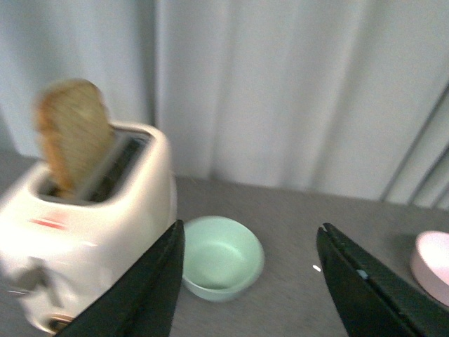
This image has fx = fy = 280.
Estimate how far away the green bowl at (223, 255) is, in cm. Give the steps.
True span: about 12.2 cm
Edge pixels: (222, 301), (225, 217)
Span in pixels = sqrt((225 - 222)^2 + (301 - 217)^2) = 84 px
Depth = focal length * true span / span in pixels = 280 * 12.2 / 84 = 40.7 cm
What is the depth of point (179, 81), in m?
0.447
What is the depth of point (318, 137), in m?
0.508
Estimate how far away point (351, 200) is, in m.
0.596
